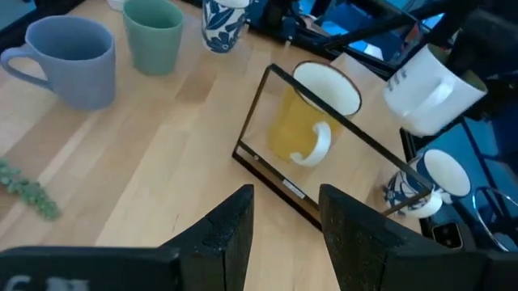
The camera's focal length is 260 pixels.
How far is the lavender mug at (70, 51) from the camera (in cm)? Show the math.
True size ≈ 10.6 cm
Edge pixels: (50, 90), (88, 19)
Size in the image = sqrt((88 - 50)^2 + (90 - 19)^2) = 81 px
Distance = focal length * true size / size in the image = 260 * 10.6 / 81 = 34.0 cm
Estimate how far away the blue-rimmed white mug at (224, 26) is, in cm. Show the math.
True size ≈ 8.0 cm
Edge pixels: (201, 26), (243, 26)
Size in the image = 243 - 201 = 42 px
Distance = focal length * true size / size in the image = 260 * 8.0 / 42 = 49.5 cm
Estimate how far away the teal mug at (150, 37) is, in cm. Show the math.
True size ≈ 7.8 cm
Edge pixels: (128, 37), (180, 37)
Size in the image = 180 - 128 = 52 px
Distance = focal length * true size / size in the image = 260 * 7.8 / 52 = 39.0 cm
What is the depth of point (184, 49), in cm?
52.3
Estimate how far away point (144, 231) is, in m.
0.311
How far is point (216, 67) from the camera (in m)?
0.522
